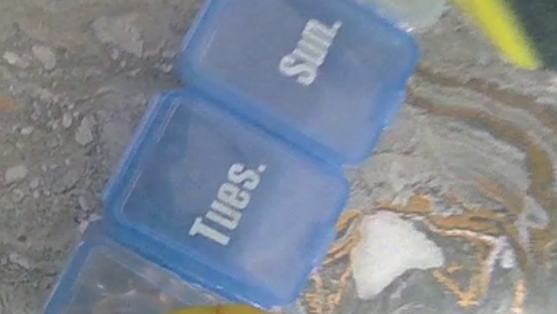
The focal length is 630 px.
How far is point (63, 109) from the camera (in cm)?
12.7
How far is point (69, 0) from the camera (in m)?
0.13
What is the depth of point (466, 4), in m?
0.09
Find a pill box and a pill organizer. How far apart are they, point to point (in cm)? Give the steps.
Pill box: at (109, 290), depth: about 11.7 cm
Pill organizer: at (312, 66), depth: about 11.2 cm
Gap in the image plane: about 5.6 cm
Depth gap = 11.7 - 11.2 = 0.5 cm
Straight-line distance = sqrt(gap in the image plane^2 + depth gap^2) = sqrt(5.6^2 + 0.5^2) = 5.6 cm
